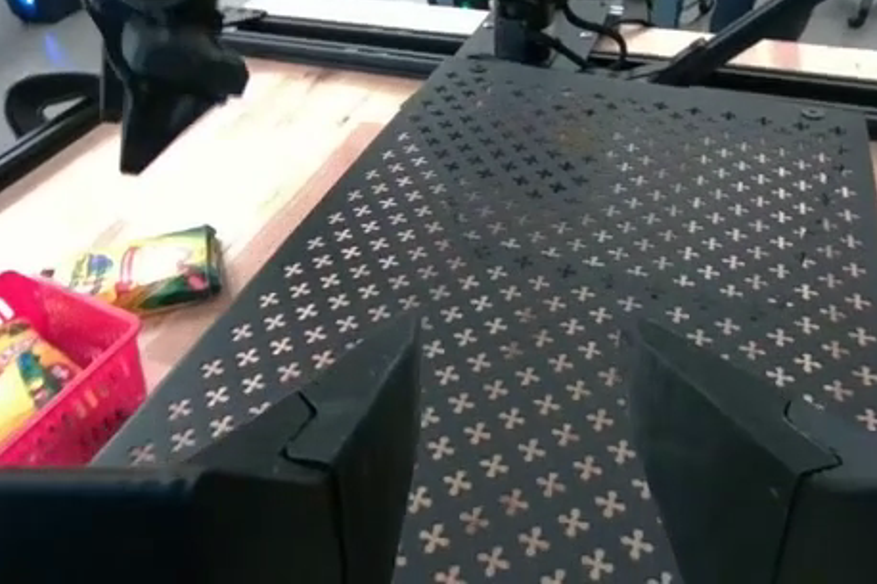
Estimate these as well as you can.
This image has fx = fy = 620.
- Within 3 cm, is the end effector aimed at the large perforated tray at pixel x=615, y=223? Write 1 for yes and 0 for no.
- 0
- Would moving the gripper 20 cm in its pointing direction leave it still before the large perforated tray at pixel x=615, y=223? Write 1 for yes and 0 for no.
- 0
